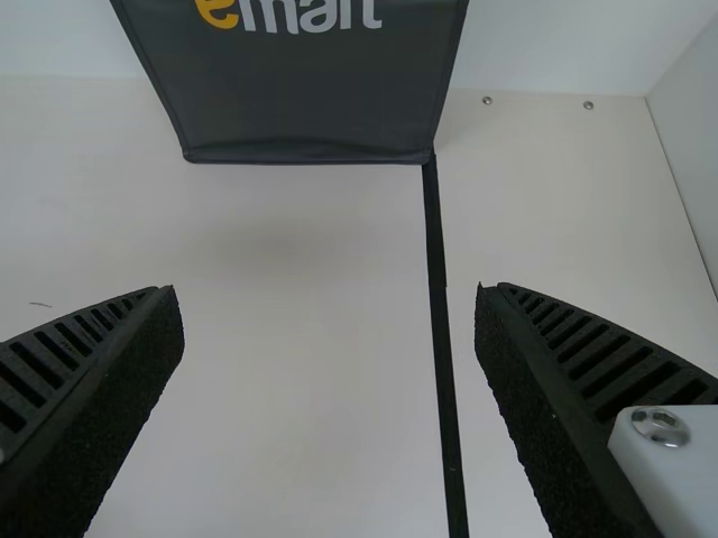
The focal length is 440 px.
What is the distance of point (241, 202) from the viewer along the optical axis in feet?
1.660

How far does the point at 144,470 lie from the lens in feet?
1.259

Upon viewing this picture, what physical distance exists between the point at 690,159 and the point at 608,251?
16.3 centimetres

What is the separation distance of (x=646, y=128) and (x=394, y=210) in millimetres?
374

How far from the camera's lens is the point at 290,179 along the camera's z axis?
1.713 ft

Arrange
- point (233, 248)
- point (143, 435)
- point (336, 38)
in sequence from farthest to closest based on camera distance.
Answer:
point (233, 248)
point (143, 435)
point (336, 38)

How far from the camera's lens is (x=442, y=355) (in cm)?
44.0

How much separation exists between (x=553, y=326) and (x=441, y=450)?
34.6cm

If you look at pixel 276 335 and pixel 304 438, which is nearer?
pixel 304 438

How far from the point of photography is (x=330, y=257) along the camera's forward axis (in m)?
0.481

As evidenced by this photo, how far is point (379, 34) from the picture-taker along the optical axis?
37.2cm

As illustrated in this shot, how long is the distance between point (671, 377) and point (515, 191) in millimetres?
487

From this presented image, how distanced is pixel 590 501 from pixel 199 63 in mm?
438

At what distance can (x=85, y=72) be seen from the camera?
1.868 feet

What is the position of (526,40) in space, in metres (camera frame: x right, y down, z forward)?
(0.203, -0.278, 0.532)

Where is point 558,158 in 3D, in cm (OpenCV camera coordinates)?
(25.1, -14.0, 55.5)

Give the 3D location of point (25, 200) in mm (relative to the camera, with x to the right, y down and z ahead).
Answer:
(-380, -78, 494)

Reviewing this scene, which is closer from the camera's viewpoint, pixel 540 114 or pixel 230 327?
pixel 230 327

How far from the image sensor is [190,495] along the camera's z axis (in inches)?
14.86

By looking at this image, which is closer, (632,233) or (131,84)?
(632,233)

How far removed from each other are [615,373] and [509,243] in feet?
1.449

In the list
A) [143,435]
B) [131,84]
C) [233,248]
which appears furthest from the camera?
[131,84]

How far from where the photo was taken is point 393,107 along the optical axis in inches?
17.90
